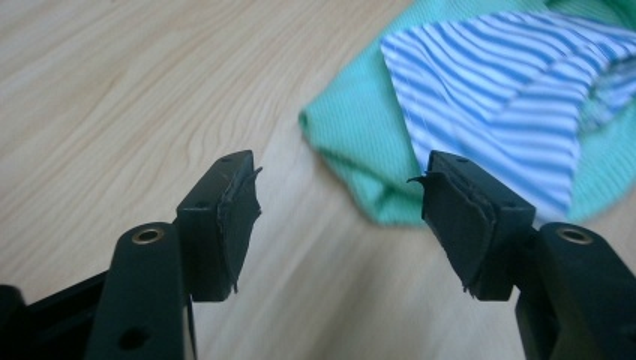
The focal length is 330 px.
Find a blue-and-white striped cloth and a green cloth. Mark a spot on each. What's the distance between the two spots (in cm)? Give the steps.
Blue-and-white striped cloth: at (513, 80), depth: about 15.1 cm
Green cloth: at (351, 123), depth: about 15.0 cm
Gap across the image: about 7.8 cm
Depth gap = 15.1 - 15.0 = 0.1 cm
Straight-line distance = sqrt(gap across the image^2 + depth gap^2) = sqrt(7.8^2 + 0.1^2) = 7.8 cm
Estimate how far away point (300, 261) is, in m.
0.13
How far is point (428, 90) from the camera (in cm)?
14.9
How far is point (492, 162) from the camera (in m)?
0.12
